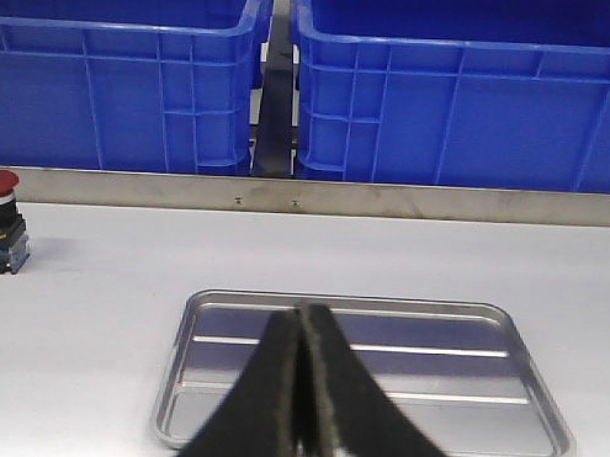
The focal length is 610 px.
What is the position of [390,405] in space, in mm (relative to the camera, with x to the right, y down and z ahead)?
(11, 23, 82)

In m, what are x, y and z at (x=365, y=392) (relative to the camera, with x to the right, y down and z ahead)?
(0.008, 0.022, 0.085)

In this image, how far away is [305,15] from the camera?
0.565 meters

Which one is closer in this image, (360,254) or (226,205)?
(360,254)

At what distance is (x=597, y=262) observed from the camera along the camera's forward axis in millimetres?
552

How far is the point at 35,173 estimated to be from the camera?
1.925 ft

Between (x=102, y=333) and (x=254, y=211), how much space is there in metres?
0.221

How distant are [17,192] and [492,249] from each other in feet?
1.510

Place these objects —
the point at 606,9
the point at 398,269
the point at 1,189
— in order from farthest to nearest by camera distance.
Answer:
1. the point at 606,9
2. the point at 398,269
3. the point at 1,189

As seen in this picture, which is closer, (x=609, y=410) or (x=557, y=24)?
(x=609, y=410)

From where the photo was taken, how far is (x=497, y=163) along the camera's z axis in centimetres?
59.3

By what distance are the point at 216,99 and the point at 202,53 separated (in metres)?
0.046

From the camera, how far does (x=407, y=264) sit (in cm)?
53.1

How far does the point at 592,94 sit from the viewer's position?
0.548 m

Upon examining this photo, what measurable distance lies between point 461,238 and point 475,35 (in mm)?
374

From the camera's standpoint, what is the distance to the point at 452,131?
0.571 metres

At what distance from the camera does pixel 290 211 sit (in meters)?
0.609

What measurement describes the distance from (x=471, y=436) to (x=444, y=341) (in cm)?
8.5

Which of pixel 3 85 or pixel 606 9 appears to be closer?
pixel 3 85

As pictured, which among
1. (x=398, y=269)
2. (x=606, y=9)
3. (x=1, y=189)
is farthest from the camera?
(x=606, y=9)

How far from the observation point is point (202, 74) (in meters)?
0.537

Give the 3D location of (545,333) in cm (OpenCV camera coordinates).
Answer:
(17.5, 7.6, 45.8)

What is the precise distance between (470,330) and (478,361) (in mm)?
33
